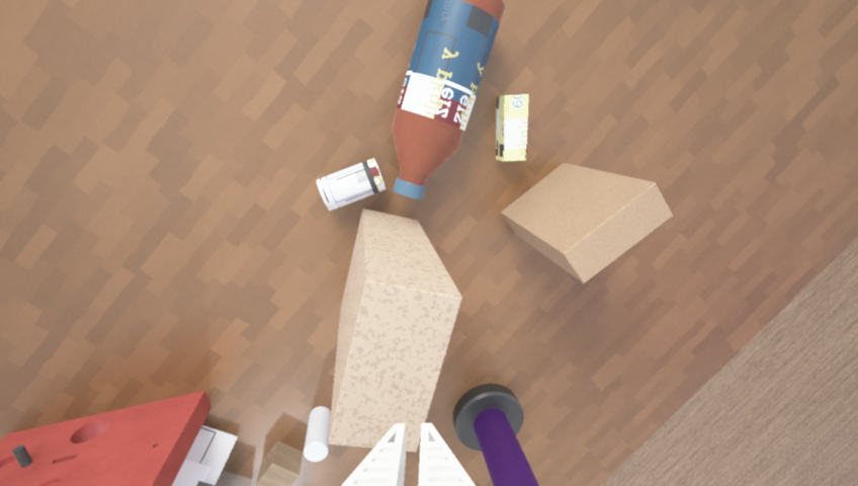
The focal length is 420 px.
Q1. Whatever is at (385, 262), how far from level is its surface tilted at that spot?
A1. 90 degrees.

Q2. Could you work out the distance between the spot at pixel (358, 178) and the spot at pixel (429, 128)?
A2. 3.4 inches.

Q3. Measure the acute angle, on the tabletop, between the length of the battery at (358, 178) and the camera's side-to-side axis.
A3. 20 degrees.

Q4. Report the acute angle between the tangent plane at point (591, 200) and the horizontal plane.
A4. 90 degrees.

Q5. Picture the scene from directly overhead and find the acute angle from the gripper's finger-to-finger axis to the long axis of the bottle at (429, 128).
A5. 71 degrees.

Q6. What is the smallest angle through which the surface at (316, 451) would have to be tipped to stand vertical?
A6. 90 degrees.

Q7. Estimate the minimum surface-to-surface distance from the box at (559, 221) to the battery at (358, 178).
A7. 5.2 inches.

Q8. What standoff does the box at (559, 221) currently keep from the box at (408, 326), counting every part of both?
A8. 3.7 inches.

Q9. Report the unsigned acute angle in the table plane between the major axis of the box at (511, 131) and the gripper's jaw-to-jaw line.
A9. 90 degrees.

